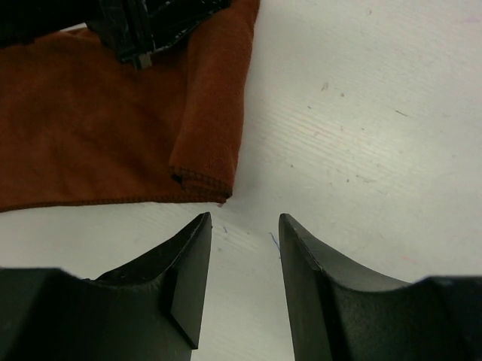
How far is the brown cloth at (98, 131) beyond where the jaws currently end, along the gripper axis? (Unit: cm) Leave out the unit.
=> 10.3
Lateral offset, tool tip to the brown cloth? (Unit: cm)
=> 11.9 to the left
